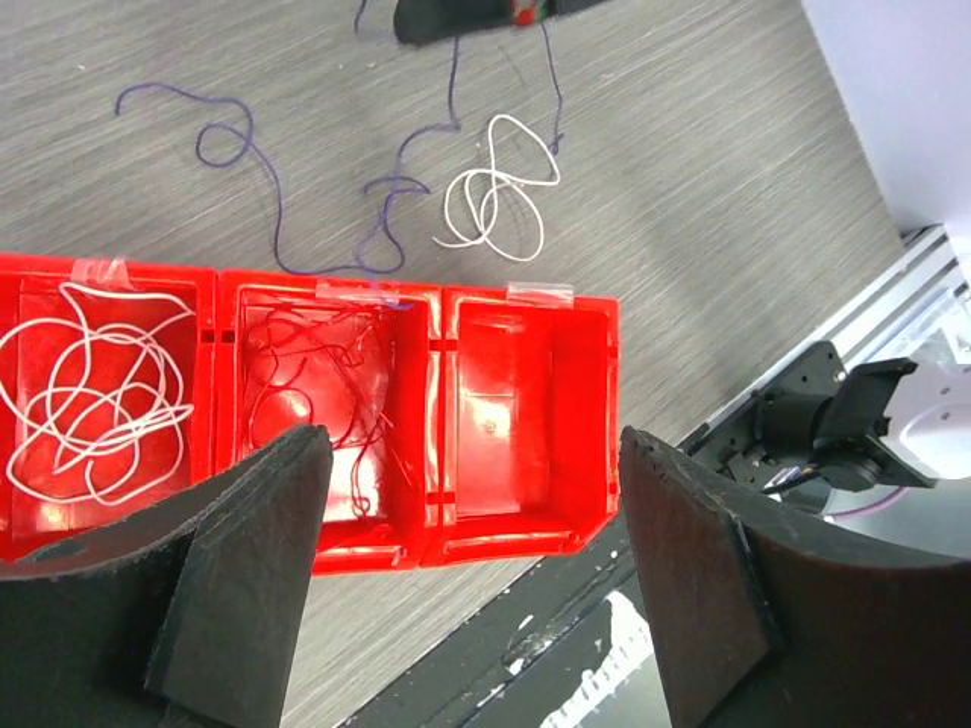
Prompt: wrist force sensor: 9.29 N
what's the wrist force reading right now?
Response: The wrist force sensor reads 9.29 N.

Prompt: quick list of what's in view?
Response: red bins, white, purple and red string, clear tape, dark gripper fingers, robot parts, grey tabletop

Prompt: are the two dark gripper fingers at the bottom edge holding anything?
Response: No, they're spread open with nothing gripped between them.

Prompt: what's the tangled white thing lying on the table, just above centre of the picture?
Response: string

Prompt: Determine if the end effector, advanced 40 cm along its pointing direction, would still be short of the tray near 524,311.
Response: nope

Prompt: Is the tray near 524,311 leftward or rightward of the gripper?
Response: right

